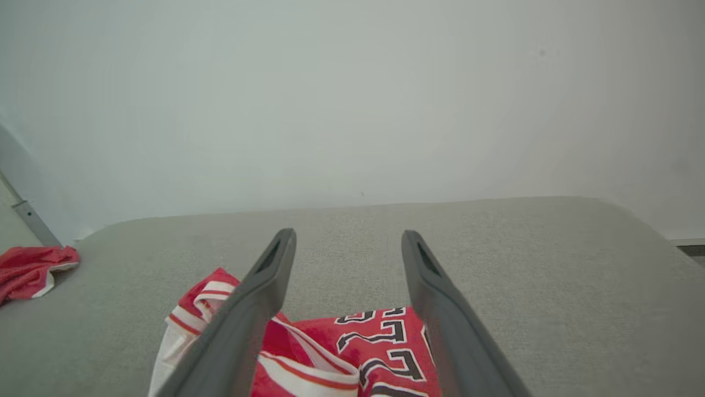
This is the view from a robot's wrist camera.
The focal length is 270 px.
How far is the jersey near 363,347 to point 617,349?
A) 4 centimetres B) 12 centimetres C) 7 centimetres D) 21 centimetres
D
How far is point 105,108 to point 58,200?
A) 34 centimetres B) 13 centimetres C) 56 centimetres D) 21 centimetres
C
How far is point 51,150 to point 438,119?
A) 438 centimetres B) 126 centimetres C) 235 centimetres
B
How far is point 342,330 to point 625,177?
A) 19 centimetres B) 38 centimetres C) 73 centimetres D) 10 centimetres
C
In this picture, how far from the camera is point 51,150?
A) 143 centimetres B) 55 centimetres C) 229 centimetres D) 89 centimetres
D
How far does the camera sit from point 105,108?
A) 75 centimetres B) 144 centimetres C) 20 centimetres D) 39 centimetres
A
